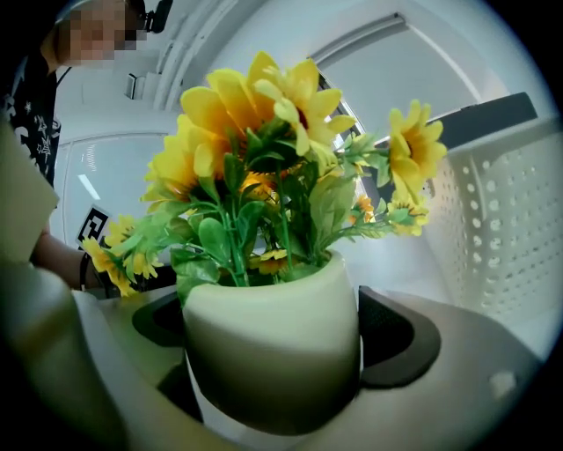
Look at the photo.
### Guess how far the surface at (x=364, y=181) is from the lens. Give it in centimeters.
~59.9 cm

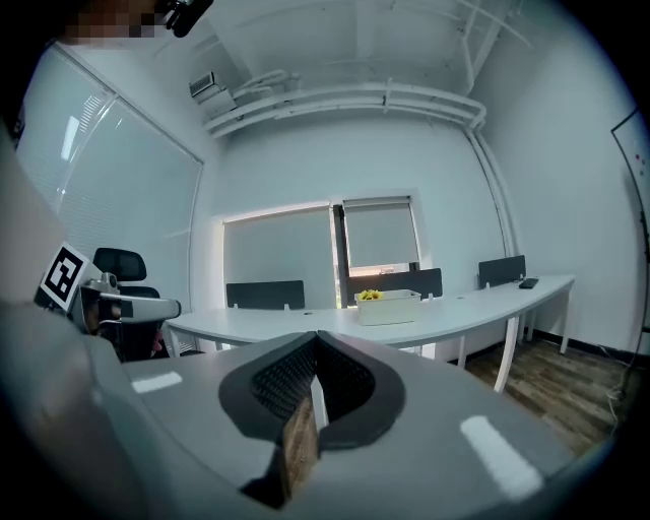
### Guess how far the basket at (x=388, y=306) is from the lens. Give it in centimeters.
~72.5 cm

